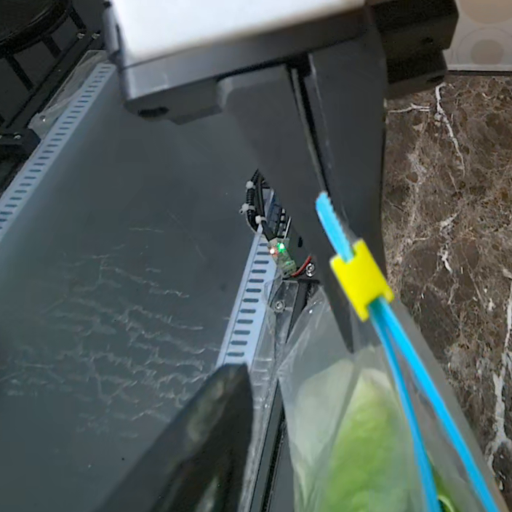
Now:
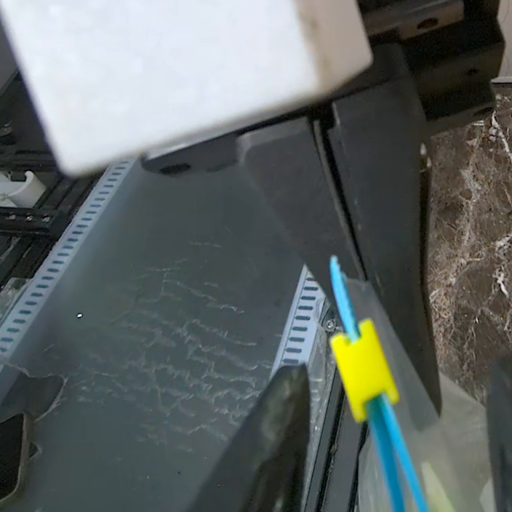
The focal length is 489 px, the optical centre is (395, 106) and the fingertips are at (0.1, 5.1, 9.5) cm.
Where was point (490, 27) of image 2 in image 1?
[446, 0]
